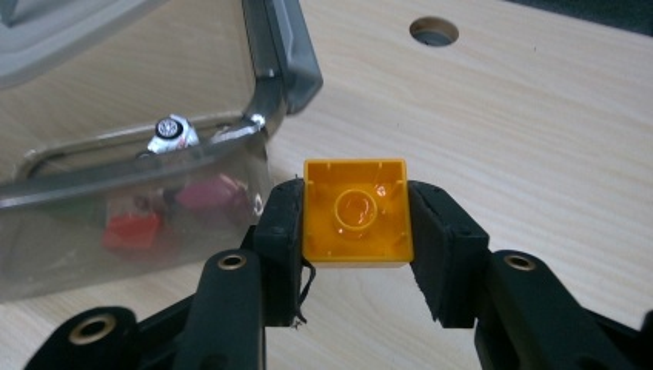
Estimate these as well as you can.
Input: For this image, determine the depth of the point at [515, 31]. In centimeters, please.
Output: Estimated at 33.7 cm.
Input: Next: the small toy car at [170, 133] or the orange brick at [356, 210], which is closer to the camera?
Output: The orange brick, by the look of it.
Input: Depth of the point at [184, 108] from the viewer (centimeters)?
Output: Maybe 29.2 cm.
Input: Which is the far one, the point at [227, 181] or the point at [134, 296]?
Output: Looks like the point at [134, 296].
